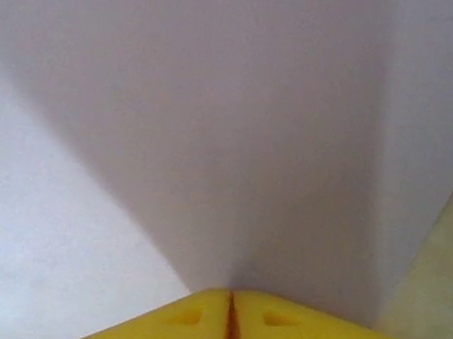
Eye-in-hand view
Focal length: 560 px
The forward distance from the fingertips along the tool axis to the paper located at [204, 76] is 1.4 cm.
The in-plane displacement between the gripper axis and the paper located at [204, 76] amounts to 0.6 cm left and 3.8 cm up.
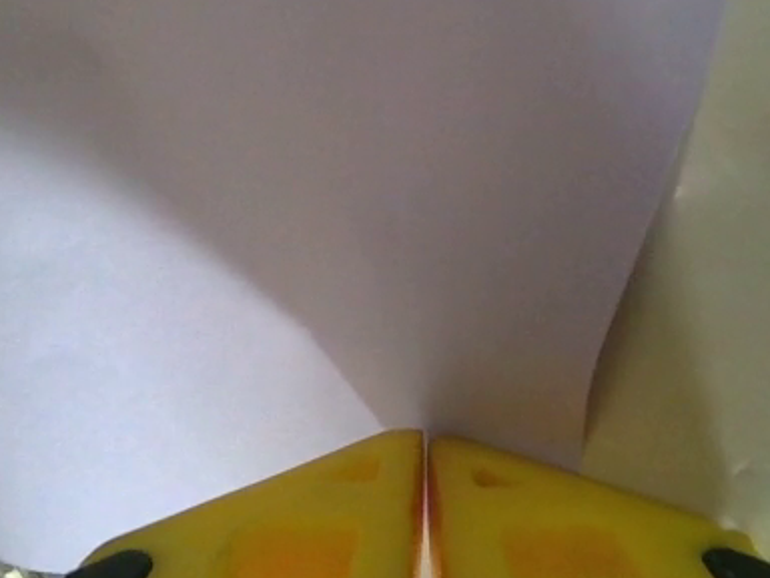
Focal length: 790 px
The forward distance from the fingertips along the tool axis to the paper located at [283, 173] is 1.1 cm.
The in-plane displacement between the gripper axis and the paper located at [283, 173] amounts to 1.8 cm left and 3.4 cm up.
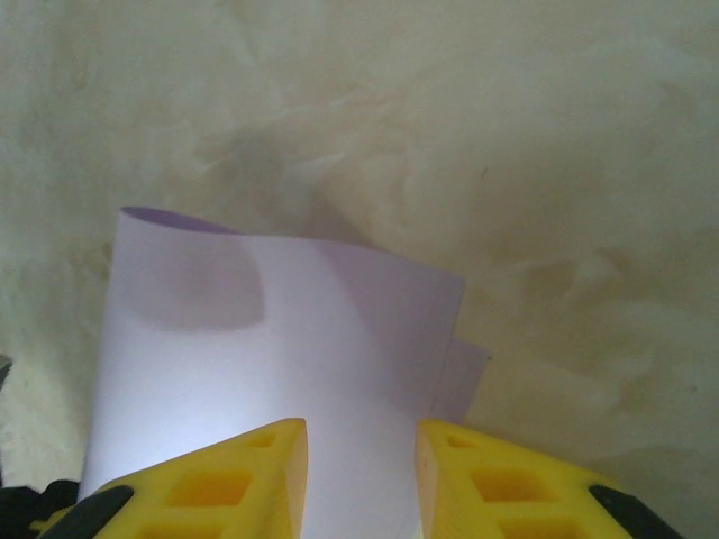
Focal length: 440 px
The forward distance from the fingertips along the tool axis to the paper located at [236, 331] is 3.7 cm.
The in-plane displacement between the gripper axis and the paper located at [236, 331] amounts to 3.5 cm left and 0.3 cm up.
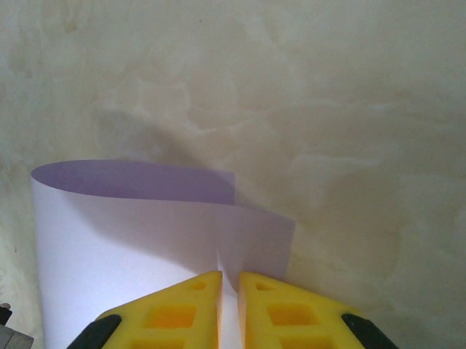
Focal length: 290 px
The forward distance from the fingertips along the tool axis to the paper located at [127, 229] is 2.1 cm.
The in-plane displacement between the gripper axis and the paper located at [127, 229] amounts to 4.1 cm left and 0.7 cm up.
